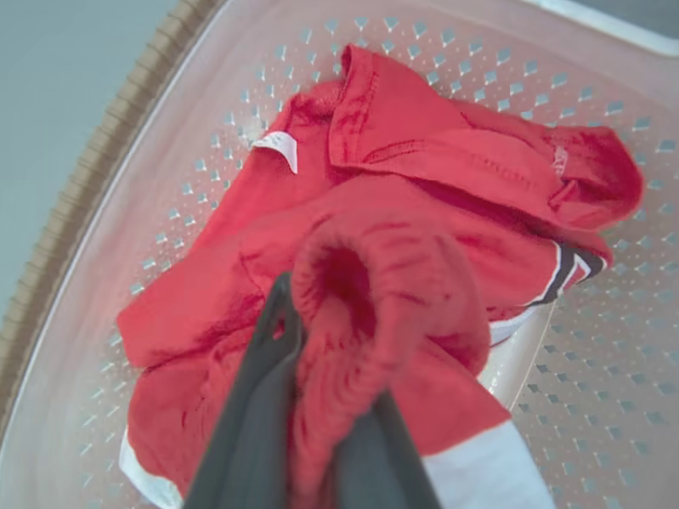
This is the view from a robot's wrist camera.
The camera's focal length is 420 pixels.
Is the bright red soft clothing seen at (421, 158) more remote from the camera than the small white label seen at (276, 144)?
No
How far is it from the bright red soft clothing seen at (421, 158) over to the small white label seen at (276, 144) (inches)? Leave out the unit.
3.1
please estimate depth for the spot at pixel (61, 340)
(Unit: inches) Leave out the unit.
6.4
How far is the spot at pixel (189, 238) from me, looking through this camera (inches)? Leave out the unit.
8.6
Ranking the spot at pixel (200, 26) and the spot at pixel (650, 240) by distance from the camera, which comes out farther?
spot at pixel (650, 240)
